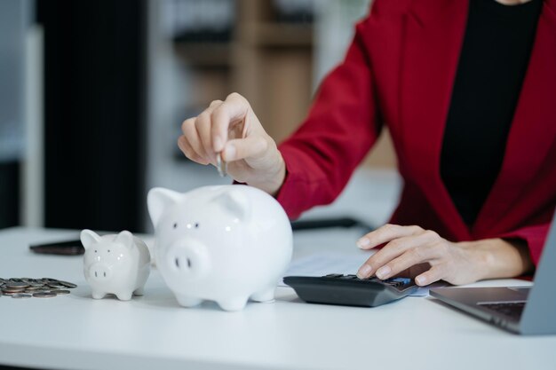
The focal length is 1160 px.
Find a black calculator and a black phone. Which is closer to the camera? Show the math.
Black calculator: at (351, 289), depth ≈ 127.2 cm
Black phone: at (59, 247), depth ≈ 165.6 cm
Comparison: 127.2 < 165.6
Closer: black calculator
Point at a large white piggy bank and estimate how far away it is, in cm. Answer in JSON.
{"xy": [220, 243], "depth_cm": 120.9}
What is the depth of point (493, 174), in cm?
184.4
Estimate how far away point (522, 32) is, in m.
1.823
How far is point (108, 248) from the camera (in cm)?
129.0
